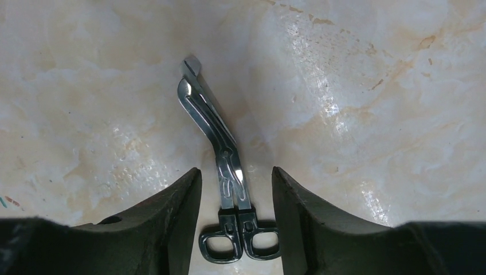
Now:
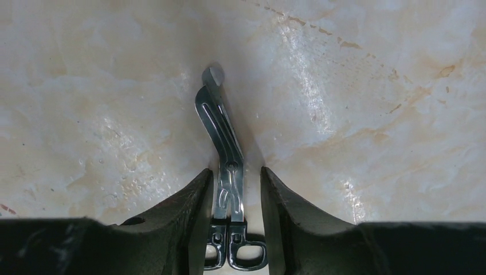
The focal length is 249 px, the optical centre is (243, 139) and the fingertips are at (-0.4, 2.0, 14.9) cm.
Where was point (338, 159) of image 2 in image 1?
[323, 140]
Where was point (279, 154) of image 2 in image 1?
[263, 137]
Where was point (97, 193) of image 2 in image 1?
[91, 183]
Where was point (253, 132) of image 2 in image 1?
[234, 115]
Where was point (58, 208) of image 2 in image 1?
[57, 199]
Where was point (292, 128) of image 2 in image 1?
[273, 109]
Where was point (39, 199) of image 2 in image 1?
[39, 190]
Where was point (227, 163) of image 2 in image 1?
[222, 151]
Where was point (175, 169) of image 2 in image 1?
[162, 157]
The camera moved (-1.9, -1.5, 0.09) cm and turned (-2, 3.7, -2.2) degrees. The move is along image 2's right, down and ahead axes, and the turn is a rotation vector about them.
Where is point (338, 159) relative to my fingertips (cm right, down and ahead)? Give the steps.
Same point in image 1: (323, 140)
Lens distortion: small
Corrected for the turn = (323, 140) rotated by (2, -3.7, 2.2) degrees = (306, 134)
Disparity in x = 306 - 338 = -32 px
Pixels from centre = 306 - 243 = 63 px
Depth = (focal length * move right - pixels from centre * move ahead) / disparity = (249 * (-1.9) - 63 * 0.09) / (-32) = (-473.1 - 5.67) / (-32) = -478.77 / (-32) = 15.0 cm
Right of the camera = (x - centre x) * depth / focal length = (338 - 243) * 15.0 / 249 = 5.7 cm
Down from the camera = (y - centre y) * depth / focal length = (159 - 139) * 15.0 / 249 = 1.2 cm
From the fingertips = (right, down, depth) - fingertips = (5.7, 1.2, 15.0) - (-0.4, 2.0, 14.9) = (6.1, -0.8, 0.1) cm
Would the fingertips close on that exact spot? no
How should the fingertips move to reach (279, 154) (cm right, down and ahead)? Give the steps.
Same point in image 1: (263, 137)
Lens distortion: small
Corrected for the turn = (263, 137) rotated by (2, -3.7, 2.2) degrees = (247, 129)
Disparity in x = 247 - 279 = -32 px
Pixels from centre = 247 - 243 = 4 px
Depth = (focal length * move right - pixels from centre * move ahead) / disparity = (249 * (-1.9) - 4 * 0.09) / (-32) = (-473.1 - 0.36) / (-32) = -473.46 / (-32) = 14.8 cm
Right of the camera = (x - centre x) * depth / focal length = (279 - 243) * 14.8 / 249 = 2.1 cm
Down from the camera = (y - centre y) * depth / focal length = (154 - 139) * 14.8 / 249 = 0.9 cm
From the fingertips = (right, down, depth) - fingertips = (2.1, 0.9, 14.8) - (-0.4, 2.0, 14.9) = (2.5, -1.1, -0.1) cm
Would the fingertips close on that exact spot? maybe
